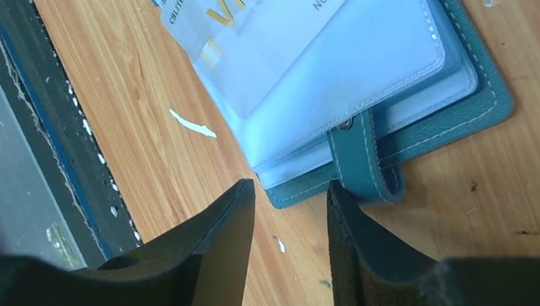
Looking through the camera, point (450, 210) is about 4.8 in away.
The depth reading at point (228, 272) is 4.0 in.
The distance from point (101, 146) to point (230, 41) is 6.6 in.
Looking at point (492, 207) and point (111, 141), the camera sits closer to point (492, 207).
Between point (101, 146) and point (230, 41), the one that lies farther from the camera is point (101, 146).
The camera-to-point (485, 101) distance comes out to 3.8 in.
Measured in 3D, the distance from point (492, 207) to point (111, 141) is 8.8 in.
